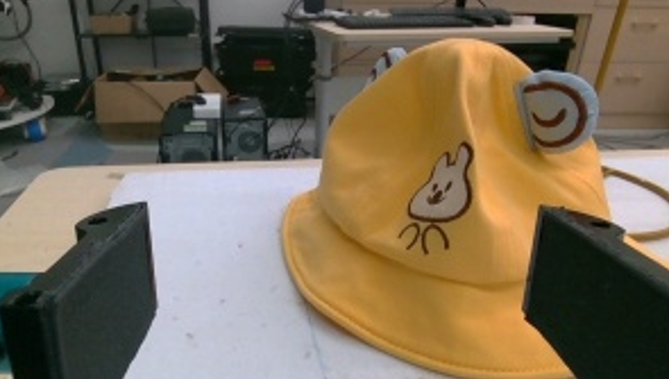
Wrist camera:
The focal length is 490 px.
distance from camera to pixel (41,323) in centimeters? A rough figure will do. Write numbers in words. Six centimetres.
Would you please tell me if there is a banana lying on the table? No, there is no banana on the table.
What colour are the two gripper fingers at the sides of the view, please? Black
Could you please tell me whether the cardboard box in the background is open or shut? Open
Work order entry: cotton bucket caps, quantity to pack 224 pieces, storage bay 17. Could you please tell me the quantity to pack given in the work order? 224 pieces
Distance, pixel (212,139) to pixel (46,352) in centimeters? A rough figure will do. Write numbers in words. One hundred forty-six centimetres.
